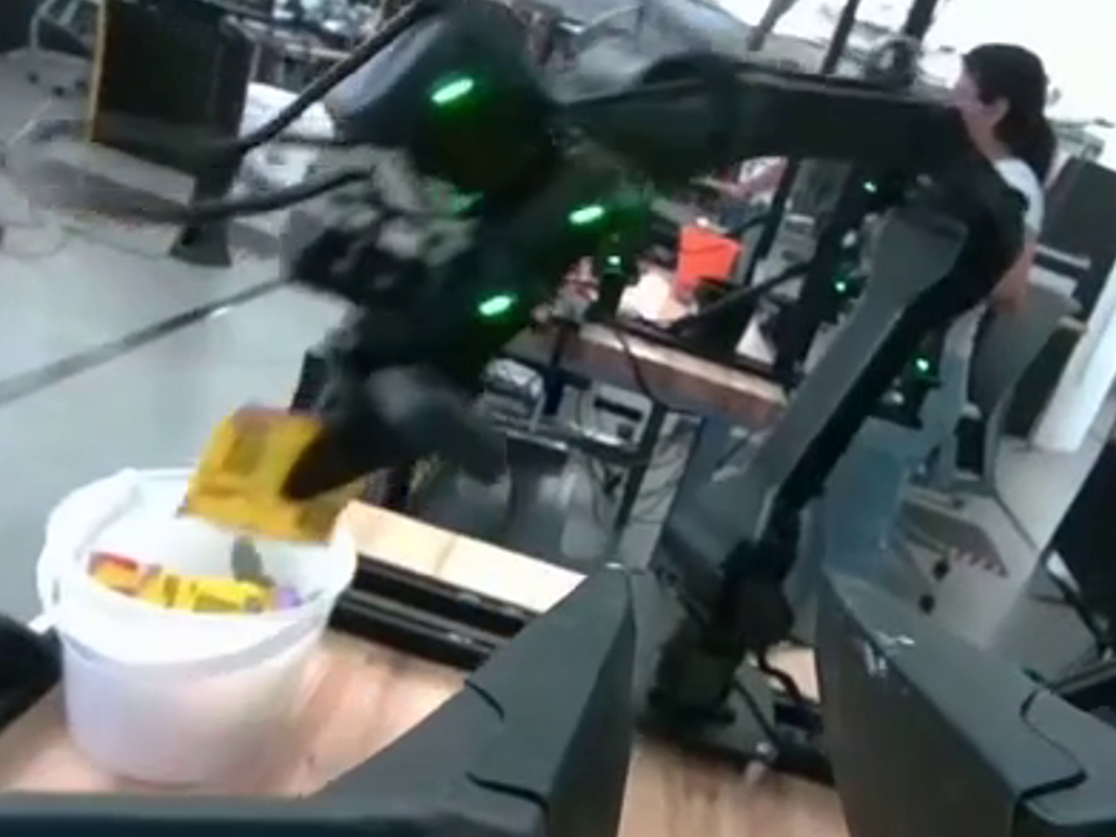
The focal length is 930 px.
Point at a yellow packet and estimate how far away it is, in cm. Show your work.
Position in the image: (260, 439)
Edges: (259, 536), (299, 414)
Size in pixels = sqrt((299 - 259)**2 + (536 - 414)**2) = 128 px
Actual size ~ 6.5 cm
Depth = focal length * actual size / size in pixels = 930 * 6.5 / 128 = 47.2 cm
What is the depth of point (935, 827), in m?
0.073
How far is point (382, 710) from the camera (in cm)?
57.6
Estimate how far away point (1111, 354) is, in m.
5.060
